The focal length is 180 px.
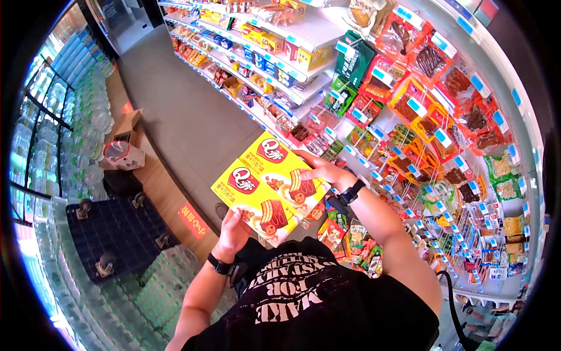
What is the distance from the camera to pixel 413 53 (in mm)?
473

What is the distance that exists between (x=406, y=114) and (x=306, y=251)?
851mm

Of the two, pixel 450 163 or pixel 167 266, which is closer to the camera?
pixel 450 163

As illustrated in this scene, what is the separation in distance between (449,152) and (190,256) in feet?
6.047

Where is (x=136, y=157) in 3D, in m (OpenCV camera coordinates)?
(-1.439, -0.142, 1.299)

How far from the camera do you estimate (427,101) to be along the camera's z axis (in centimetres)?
57.9

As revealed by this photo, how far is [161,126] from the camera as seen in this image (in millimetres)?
1792

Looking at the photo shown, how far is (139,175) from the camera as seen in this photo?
54.48 inches

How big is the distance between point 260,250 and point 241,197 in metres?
0.405

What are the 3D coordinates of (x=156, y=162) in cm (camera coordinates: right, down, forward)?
(-128.3, -9.6, 146.7)

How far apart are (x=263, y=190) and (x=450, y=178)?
973 mm

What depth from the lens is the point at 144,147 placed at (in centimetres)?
145.9

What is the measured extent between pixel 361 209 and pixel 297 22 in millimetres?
878

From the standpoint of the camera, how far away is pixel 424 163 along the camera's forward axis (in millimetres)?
807

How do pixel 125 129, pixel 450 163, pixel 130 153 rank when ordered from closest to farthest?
pixel 450 163 → pixel 130 153 → pixel 125 129

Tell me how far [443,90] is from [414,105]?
0.215m

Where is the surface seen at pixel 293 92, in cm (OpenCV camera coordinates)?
(5.4, -48.9, 103.2)

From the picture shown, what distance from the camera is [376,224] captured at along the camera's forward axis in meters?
0.416

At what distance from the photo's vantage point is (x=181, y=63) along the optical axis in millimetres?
2417

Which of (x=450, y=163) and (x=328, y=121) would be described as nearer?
(x=450, y=163)

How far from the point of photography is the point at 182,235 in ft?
4.141

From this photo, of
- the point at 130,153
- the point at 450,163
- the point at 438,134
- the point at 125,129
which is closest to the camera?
the point at 438,134

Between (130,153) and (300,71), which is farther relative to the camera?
(130,153)
